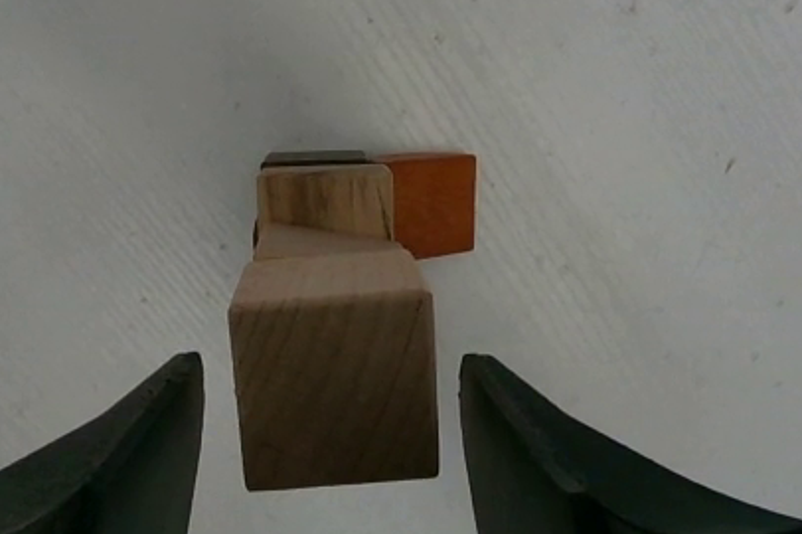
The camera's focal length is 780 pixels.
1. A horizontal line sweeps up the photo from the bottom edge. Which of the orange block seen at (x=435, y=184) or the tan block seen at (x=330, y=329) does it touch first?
The tan block.
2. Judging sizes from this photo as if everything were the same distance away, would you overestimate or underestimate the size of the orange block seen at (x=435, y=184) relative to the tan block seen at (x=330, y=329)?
Underestimate.
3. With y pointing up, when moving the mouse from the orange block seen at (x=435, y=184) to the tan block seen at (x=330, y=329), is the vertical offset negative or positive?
Negative.
